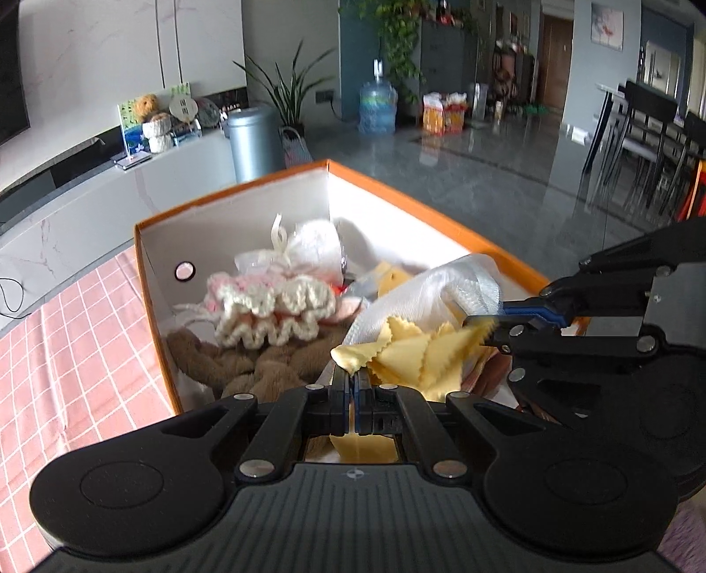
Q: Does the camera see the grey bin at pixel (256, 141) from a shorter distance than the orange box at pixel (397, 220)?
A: No
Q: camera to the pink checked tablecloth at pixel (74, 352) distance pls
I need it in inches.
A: Approximately 10.6 inches
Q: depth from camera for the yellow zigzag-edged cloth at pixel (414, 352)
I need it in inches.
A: Approximately 5.6 inches
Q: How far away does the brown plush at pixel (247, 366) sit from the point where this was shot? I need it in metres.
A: Approximately 0.190 metres
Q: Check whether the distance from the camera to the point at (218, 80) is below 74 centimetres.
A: No
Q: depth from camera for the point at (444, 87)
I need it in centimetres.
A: Approximately 240.3 centimetres
